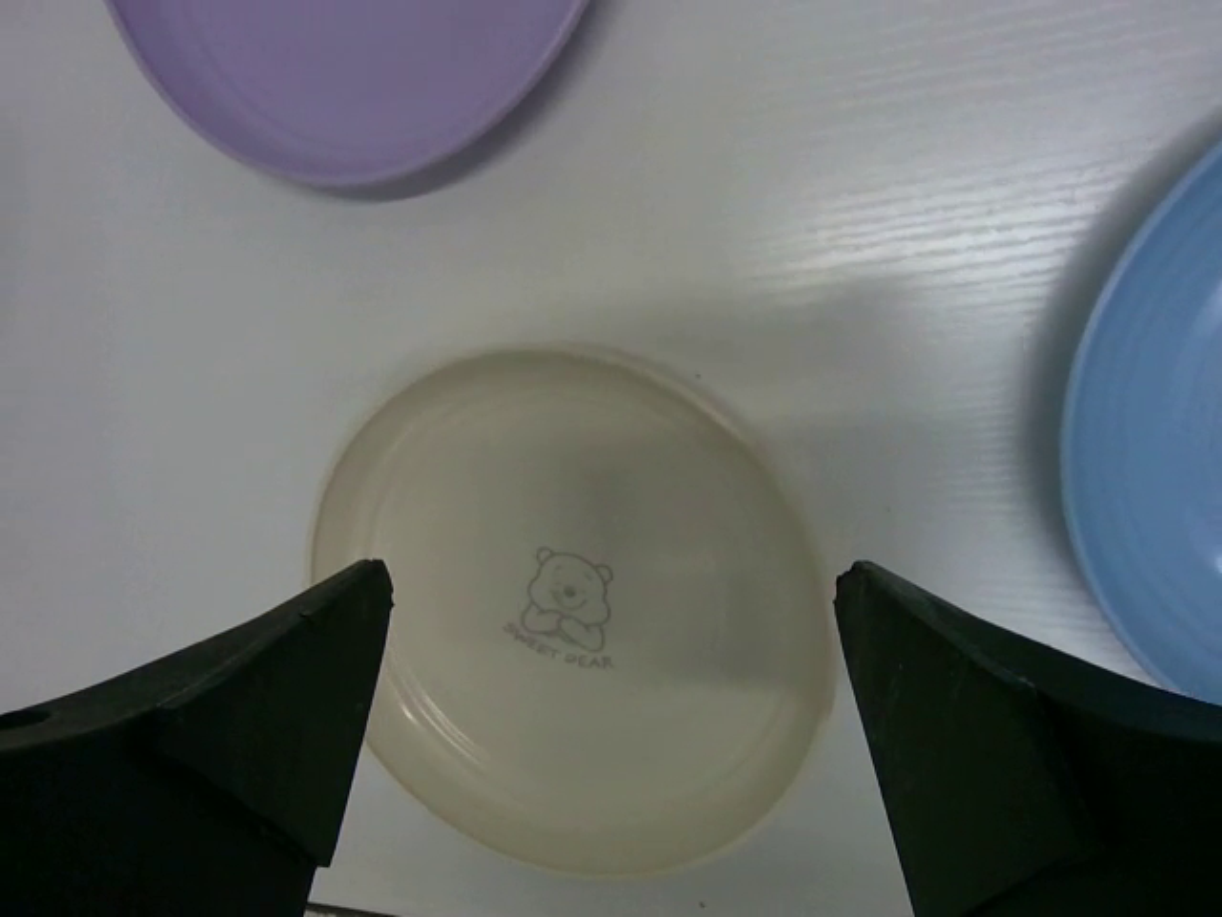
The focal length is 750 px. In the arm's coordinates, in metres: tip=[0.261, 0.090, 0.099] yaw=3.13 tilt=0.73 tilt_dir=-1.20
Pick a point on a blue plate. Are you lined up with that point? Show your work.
Blue plate: pixel (1142, 409)
Going straight down, the gripper lands at: (718, 474)
Gap right in the picture ≈ 0.121 m
Gap up in the picture ≈ 0.025 m
Picture right, in the arm's axes = (cos(yaw), sin(yaw)) = (cos(3.13), sin(3.13)) = (-1.000, 0.012)
Picture up, in the arm's axes = (-sin(yaw), cos(yaw)) = (-0.012, -1.000)
Move = gap right × picture right + gap up × picture up = 0.121 × (-1.000, 0.012) + 0.025 × (-0.012, -1.000) = (-0.121, -0.024) m
Target = tip + move = (0.261, 0.090) + (-0.121, -0.024) = (0.140, 0.066) m
Length of the move = √((-0.121)² + (-0.024)²) = 0.123 m
Lined up (within 0.02 m)? 0.123 ≥ 0.02, so no
